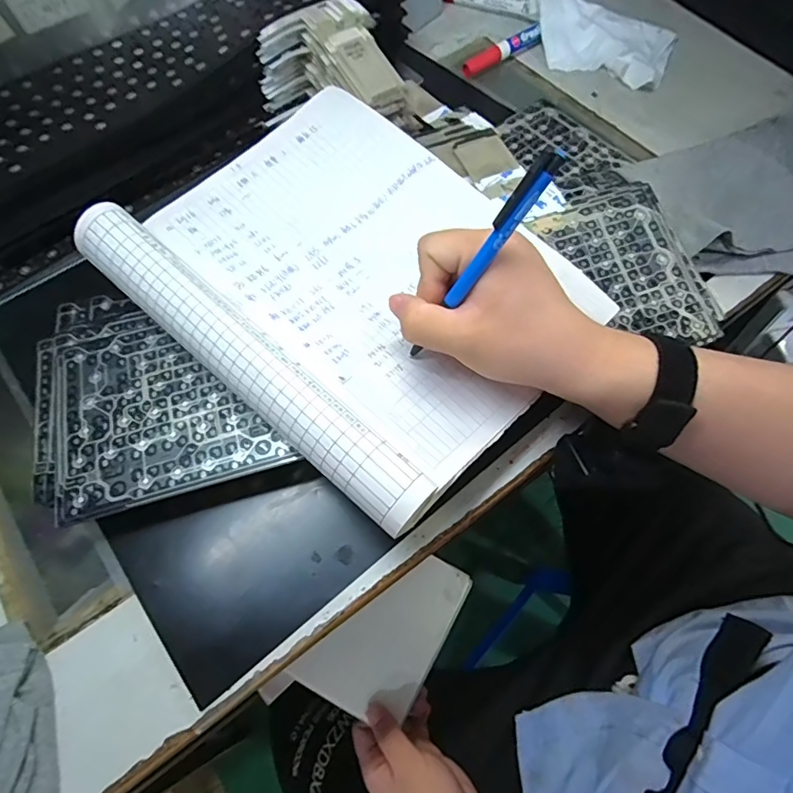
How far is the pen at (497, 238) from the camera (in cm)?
26.1
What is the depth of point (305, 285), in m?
0.31
